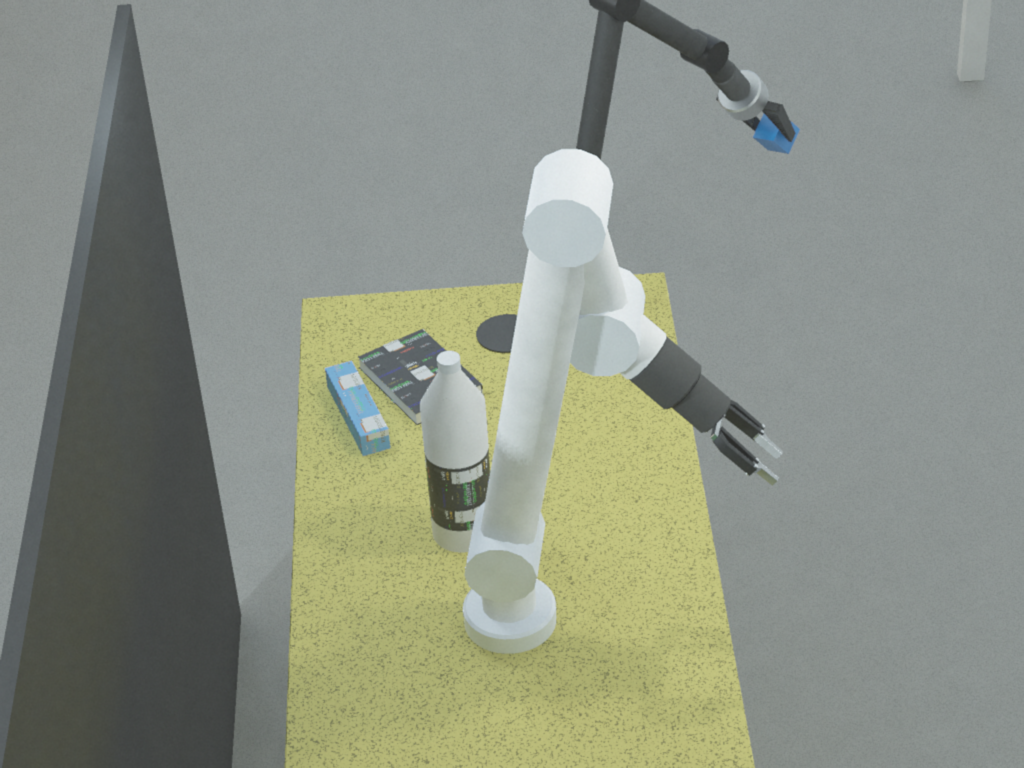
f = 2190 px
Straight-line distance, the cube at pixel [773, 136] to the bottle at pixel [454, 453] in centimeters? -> 94 centimeters
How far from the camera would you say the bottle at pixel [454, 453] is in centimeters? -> 294 centimeters
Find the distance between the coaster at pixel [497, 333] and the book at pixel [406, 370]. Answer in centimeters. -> 18 centimeters
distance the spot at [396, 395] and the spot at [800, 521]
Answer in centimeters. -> 111 centimeters
